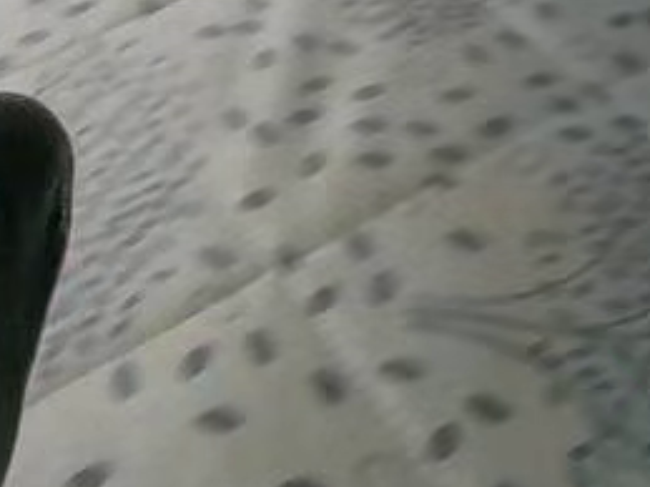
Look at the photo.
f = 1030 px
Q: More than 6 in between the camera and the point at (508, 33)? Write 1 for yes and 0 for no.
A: 1
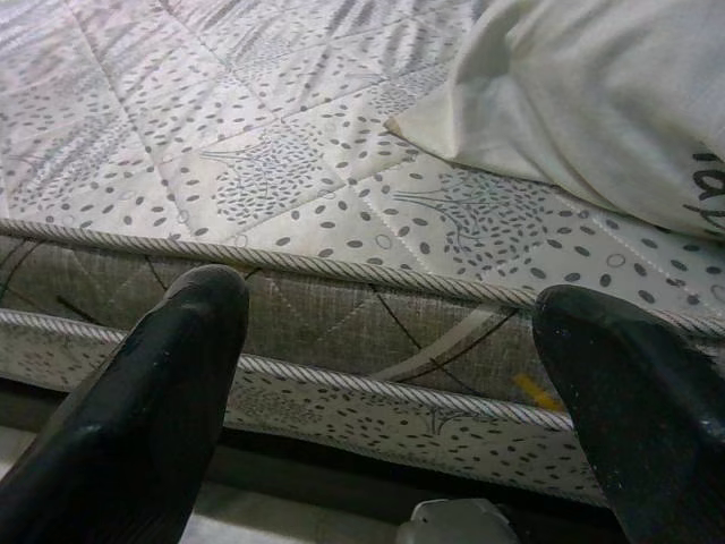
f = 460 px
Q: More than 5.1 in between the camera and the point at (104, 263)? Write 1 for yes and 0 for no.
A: 1
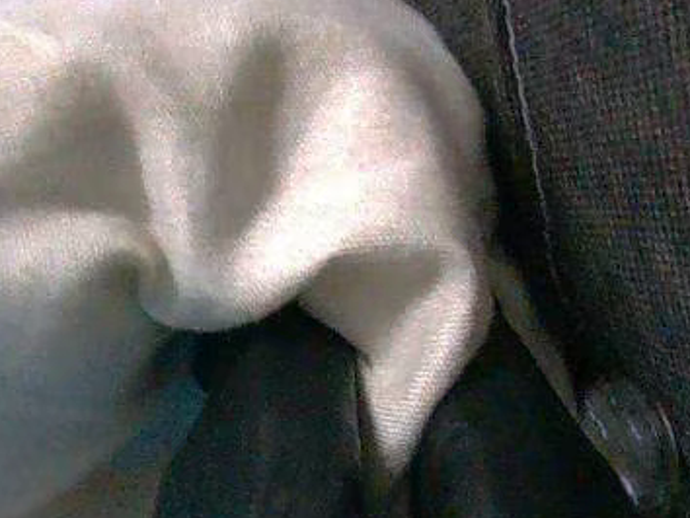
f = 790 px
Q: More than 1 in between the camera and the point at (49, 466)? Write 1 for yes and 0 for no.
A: 1
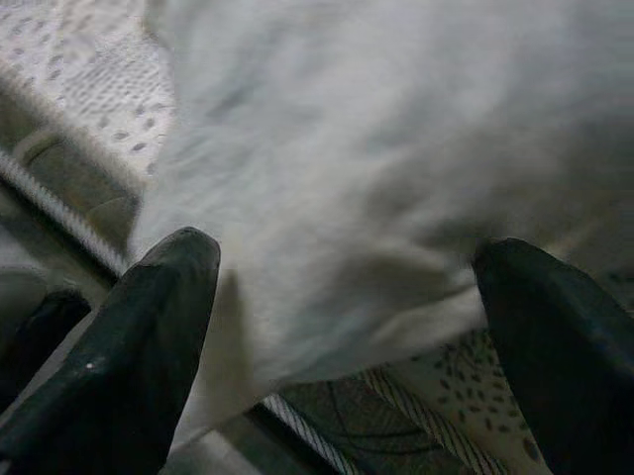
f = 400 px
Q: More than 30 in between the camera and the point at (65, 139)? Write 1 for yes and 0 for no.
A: 0
